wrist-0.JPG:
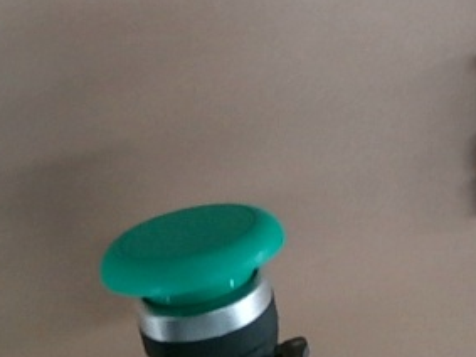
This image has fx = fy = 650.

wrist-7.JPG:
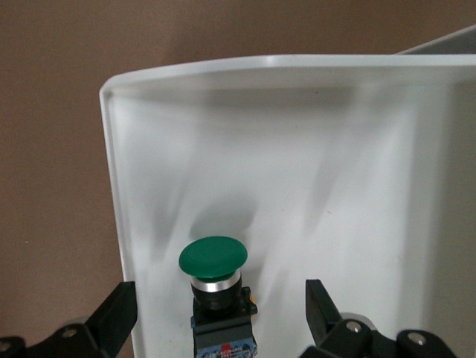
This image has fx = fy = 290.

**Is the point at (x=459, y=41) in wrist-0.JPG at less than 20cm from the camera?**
no

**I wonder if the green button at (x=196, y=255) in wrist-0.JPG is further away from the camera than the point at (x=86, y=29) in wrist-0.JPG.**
no

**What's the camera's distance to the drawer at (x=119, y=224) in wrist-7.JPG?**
about 16.1cm

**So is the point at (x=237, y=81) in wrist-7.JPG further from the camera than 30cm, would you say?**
no

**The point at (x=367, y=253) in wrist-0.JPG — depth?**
about 30.8cm

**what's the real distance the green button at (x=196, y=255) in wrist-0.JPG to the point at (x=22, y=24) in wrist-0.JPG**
about 17.6cm

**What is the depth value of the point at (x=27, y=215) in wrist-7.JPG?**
about 23.5cm

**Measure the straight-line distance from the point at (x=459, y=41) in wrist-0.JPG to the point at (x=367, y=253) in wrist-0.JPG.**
about 10.6cm

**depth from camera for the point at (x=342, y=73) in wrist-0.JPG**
about 27.7cm

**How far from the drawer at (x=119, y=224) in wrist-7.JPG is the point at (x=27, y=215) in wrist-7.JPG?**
about 13.0cm

